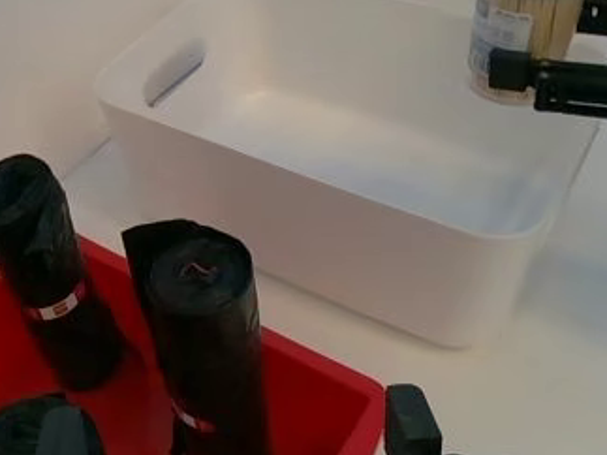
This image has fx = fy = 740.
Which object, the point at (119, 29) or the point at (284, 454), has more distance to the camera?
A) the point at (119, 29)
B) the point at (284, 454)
A) the point at (119, 29)
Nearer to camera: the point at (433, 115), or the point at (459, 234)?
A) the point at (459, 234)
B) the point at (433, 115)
A) the point at (459, 234)
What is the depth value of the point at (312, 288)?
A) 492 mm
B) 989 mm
A) 492 mm
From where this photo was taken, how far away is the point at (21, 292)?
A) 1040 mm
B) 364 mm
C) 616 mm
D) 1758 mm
B) 364 mm
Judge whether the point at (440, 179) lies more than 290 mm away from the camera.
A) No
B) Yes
B) Yes
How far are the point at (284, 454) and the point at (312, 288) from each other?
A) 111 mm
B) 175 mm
A) 111 mm
